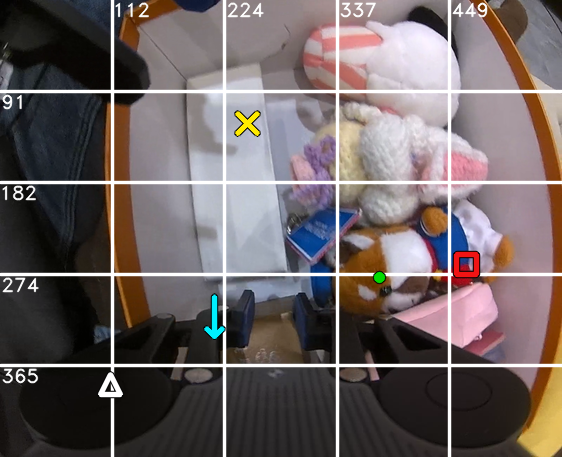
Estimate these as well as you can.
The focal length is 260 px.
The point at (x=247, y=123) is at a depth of 17.5 centimeters.
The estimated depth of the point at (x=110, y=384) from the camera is 4.7 centimeters.
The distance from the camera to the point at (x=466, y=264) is 12.5 centimeters.
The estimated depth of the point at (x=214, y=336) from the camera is 7.5 centimeters.
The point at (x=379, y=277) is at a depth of 13.2 centimeters.
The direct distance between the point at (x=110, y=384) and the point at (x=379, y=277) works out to 12.8 centimeters.
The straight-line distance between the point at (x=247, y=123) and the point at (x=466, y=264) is 17.2 centimeters.
